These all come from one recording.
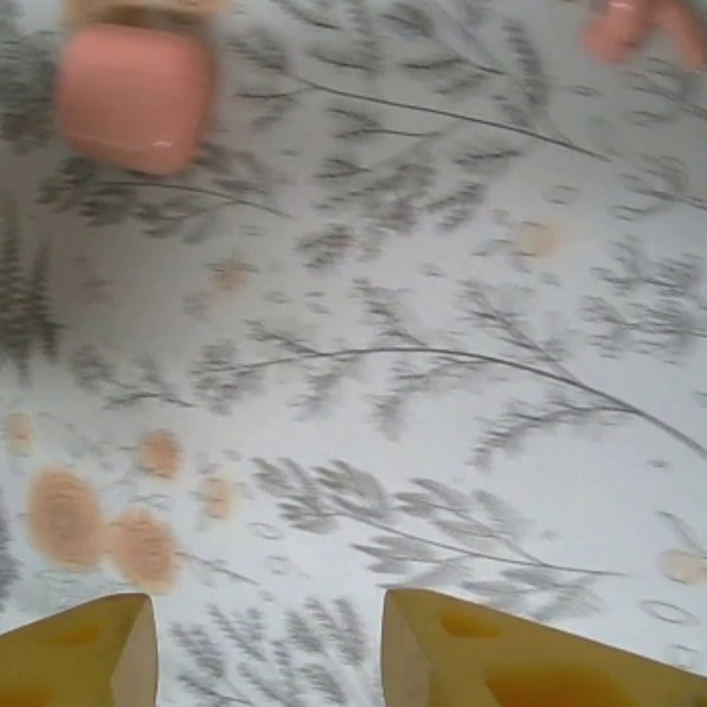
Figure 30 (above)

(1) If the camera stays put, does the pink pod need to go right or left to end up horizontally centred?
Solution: right
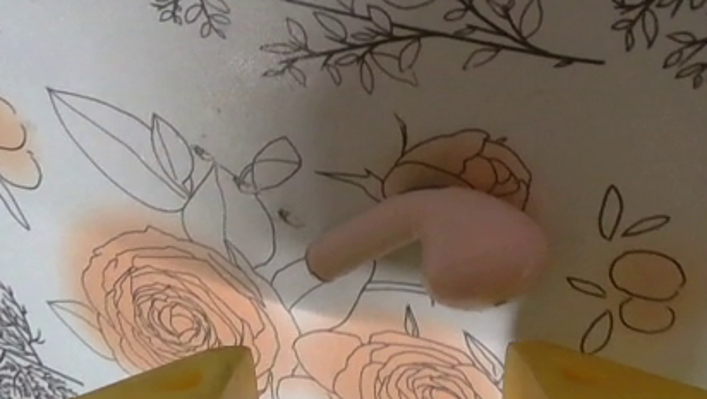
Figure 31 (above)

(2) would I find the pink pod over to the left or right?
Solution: right
